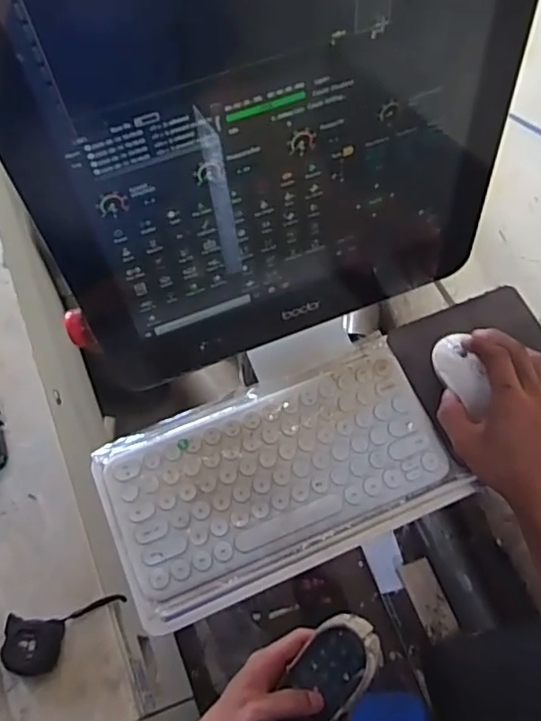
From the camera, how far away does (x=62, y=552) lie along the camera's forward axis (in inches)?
32.89

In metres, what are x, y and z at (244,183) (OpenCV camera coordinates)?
(-0.017, -0.115, 0.402)

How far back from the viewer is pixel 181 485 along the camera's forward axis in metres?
0.534

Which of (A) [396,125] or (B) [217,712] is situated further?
(B) [217,712]

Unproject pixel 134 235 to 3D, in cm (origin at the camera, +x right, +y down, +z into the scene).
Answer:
(-8.8, -8.1, 40.1)

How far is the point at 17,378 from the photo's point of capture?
968mm

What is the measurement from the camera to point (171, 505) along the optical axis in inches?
20.79

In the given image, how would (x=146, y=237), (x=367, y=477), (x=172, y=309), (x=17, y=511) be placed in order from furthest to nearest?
(x=17, y=511) → (x=367, y=477) → (x=172, y=309) → (x=146, y=237)

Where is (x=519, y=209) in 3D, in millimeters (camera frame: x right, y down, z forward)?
(395, -238, 983)

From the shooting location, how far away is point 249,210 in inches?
16.52

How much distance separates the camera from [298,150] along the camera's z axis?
39.7 centimetres

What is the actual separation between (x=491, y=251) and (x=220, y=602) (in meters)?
0.833

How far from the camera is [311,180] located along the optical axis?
42.2cm

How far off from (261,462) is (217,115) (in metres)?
0.299

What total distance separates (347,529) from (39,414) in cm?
58.9

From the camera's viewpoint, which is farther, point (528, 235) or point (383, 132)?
point (528, 235)

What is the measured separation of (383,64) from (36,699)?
2.660 ft

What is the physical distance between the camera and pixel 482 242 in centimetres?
110.9

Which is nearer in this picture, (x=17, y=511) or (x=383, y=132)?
(x=383, y=132)

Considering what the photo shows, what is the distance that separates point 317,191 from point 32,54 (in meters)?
0.201

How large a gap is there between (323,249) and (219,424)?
0.185 metres

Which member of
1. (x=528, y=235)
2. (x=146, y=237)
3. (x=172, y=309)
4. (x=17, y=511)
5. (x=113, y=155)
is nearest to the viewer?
(x=113, y=155)

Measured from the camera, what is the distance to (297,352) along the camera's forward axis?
61.2 centimetres
